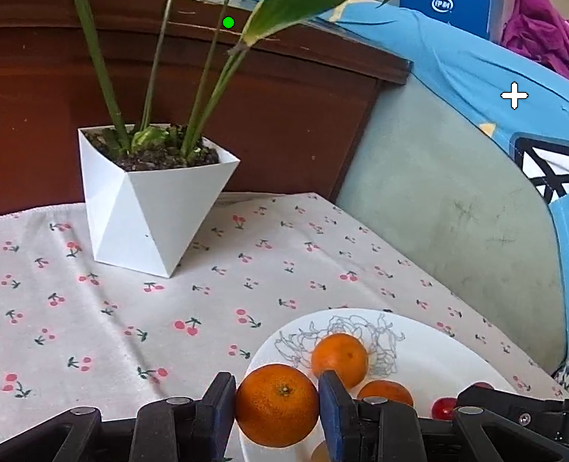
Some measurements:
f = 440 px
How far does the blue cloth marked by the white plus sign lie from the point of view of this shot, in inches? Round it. 14 in
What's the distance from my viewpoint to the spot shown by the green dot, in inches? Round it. 12 in
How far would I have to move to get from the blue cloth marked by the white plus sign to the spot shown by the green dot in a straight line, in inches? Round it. 11 in
